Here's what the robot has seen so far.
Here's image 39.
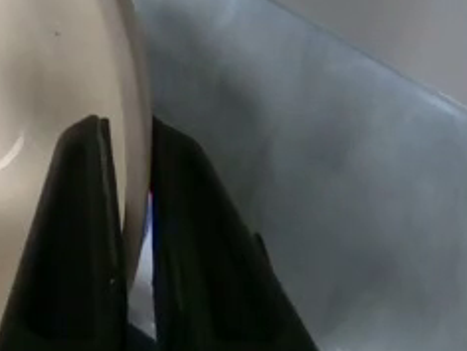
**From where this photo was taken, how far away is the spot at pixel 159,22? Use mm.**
About 666 mm.

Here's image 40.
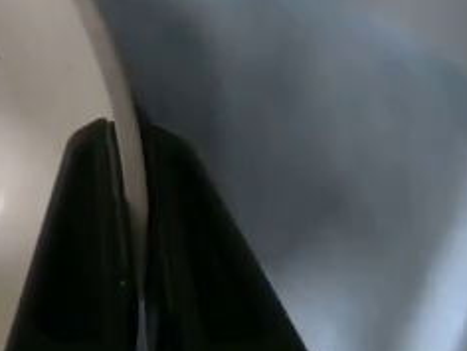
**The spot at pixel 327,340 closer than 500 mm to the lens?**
no

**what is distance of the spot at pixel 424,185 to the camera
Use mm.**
That's 679 mm.

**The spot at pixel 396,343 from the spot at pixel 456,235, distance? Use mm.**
Somewhere around 124 mm.

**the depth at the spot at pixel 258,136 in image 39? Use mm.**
676 mm, roughly.

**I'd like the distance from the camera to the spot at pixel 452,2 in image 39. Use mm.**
That's 496 mm.

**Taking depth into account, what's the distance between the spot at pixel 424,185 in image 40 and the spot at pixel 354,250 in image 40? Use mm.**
Somewhere around 90 mm.

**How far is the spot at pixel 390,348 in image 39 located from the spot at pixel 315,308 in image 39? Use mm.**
I'd say 79 mm.

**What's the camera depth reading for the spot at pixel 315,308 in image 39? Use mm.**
It's about 693 mm away.

